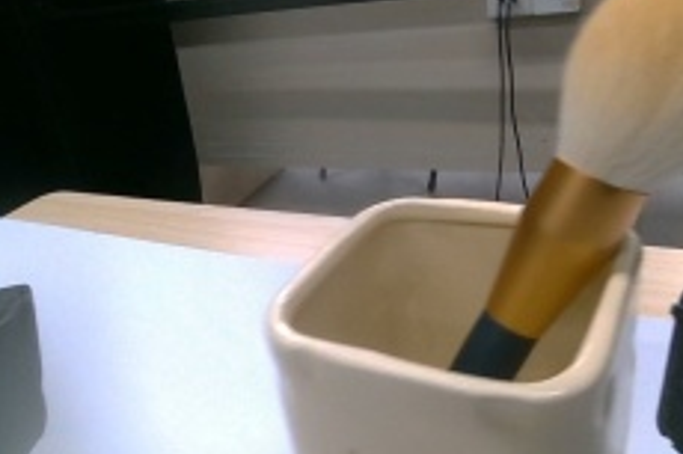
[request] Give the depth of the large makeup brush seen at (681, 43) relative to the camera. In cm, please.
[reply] Approx. 13.1 cm
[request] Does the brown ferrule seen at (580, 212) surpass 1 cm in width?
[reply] Yes
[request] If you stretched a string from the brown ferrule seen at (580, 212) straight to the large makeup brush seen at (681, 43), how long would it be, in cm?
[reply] Approx. 4.2 cm
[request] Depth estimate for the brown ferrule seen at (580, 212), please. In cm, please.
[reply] Approx. 15.5 cm
